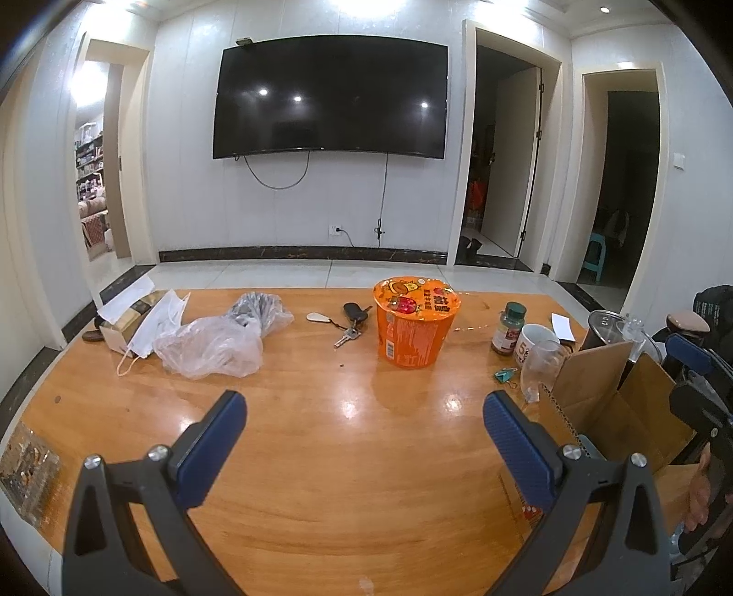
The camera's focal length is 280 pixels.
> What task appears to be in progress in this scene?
A pair of grippers appears to be about to handle or tidy the items on a wooden table.
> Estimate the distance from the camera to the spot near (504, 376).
roughly 420 mm
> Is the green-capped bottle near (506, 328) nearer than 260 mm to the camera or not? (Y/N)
N
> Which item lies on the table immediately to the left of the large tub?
A bunch of keys
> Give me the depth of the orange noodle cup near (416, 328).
roughly 396 mm
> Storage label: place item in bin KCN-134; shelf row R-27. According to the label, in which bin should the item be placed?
KCN-134
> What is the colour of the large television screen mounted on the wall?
Black
